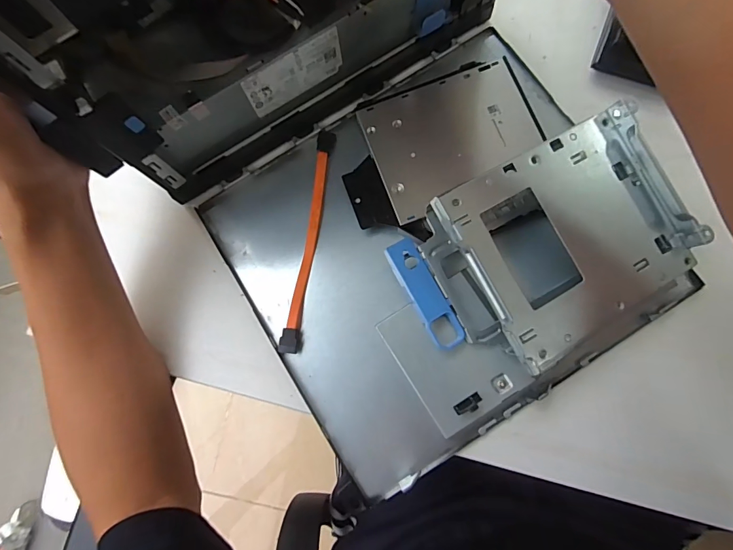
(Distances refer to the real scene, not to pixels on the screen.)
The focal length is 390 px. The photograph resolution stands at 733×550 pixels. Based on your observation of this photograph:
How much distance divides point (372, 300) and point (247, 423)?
0.871 metres

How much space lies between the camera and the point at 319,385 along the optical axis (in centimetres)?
30.0

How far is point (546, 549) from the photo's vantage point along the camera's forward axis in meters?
0.391

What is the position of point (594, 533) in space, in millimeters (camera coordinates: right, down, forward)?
(246, 279, 425)

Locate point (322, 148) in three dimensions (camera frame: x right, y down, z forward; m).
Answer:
(-0.037, -0.107, 0.332)

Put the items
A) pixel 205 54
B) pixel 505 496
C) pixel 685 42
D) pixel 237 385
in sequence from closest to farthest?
pixel 685 42 → pixel 205 54 → pixel 237 385 → pixel 505 496

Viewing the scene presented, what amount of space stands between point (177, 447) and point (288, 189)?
224mm

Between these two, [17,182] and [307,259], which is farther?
[307,259]

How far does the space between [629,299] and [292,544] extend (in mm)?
433

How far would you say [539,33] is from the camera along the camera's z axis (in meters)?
0.338

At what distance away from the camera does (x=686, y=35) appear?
156mm

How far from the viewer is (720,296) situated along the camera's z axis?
289 millimetres

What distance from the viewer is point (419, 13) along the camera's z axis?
308 millimetres

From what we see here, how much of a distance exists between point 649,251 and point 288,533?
1.517 ft

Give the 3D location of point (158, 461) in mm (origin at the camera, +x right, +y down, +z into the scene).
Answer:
(-152, 136, 288)

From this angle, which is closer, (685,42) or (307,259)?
(685,42)

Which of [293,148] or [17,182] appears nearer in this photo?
[17,182]

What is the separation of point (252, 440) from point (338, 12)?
101.3cm

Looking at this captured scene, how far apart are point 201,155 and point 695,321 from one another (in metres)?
0.392

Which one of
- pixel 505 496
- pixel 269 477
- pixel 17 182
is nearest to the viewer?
pixel 17 182

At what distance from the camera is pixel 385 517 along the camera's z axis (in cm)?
46.0

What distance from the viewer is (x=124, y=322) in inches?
10.98

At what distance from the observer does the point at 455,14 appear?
1.058 ft
